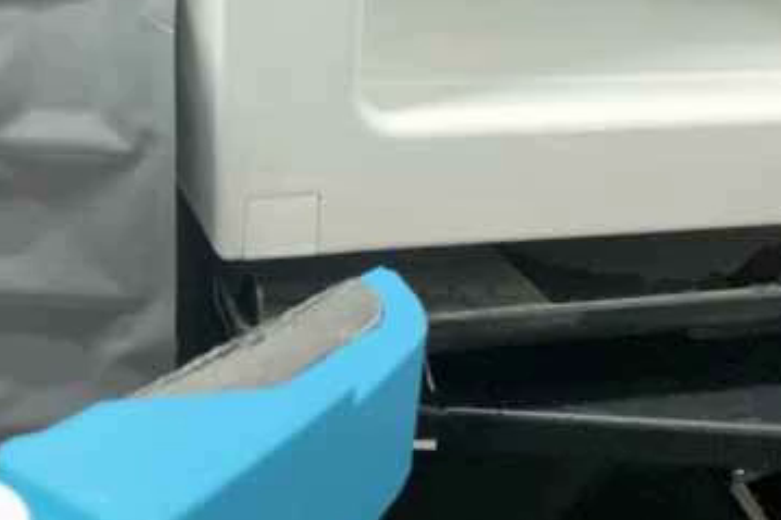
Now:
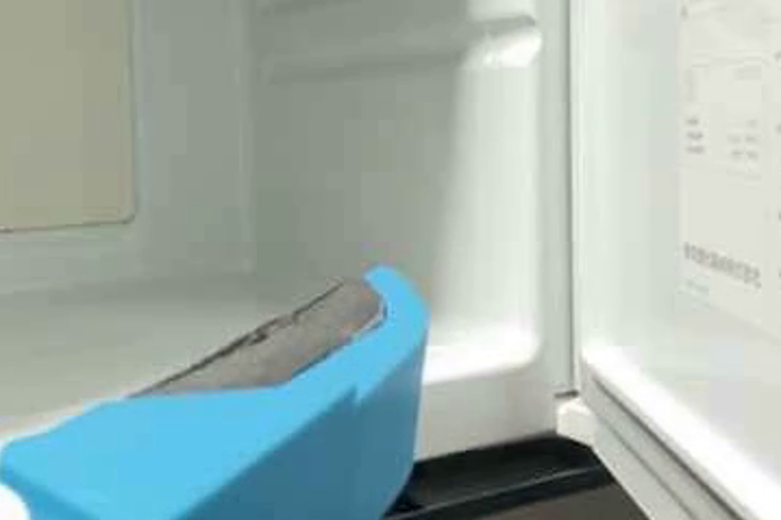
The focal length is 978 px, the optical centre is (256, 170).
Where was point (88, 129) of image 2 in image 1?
out of view
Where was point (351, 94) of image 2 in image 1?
out of view
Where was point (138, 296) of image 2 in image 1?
out of view
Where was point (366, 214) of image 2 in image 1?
out of view
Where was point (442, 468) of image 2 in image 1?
out of view
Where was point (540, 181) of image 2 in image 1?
out of view
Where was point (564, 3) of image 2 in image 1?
out of view
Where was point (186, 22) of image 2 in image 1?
out of view
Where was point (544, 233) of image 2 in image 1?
out of view
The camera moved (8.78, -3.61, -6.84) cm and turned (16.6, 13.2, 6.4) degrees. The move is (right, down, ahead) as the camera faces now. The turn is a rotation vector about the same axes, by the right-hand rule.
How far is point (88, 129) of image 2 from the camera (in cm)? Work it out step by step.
Match in image 1: out of view, so can't triangulate
Depth by eye ≈ 61.0 cm
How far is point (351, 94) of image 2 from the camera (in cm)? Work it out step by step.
Match in image 1: out of view, so can't triangulate
Depth by eye ≈ 55.0 cm
